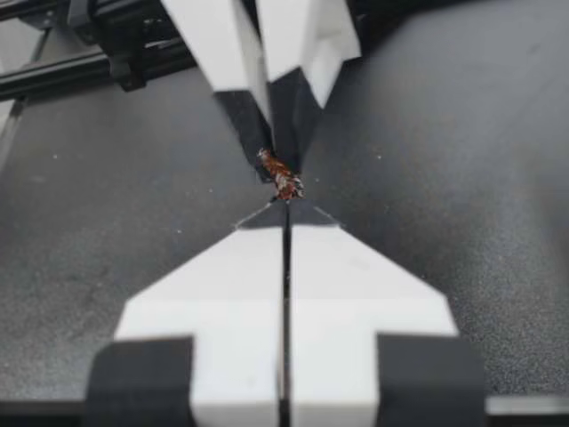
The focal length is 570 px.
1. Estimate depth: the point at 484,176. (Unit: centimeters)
Approximately 39.9 cm.
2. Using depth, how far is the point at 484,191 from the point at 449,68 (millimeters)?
Approximately 140 mm.
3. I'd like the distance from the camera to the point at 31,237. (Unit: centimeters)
Approximately 45.8 cm.
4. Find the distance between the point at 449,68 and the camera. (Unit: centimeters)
Approximately 47.8 cm.
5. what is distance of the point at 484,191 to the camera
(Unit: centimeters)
Approximately 39.0 cm.
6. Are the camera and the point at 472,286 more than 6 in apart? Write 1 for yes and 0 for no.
1
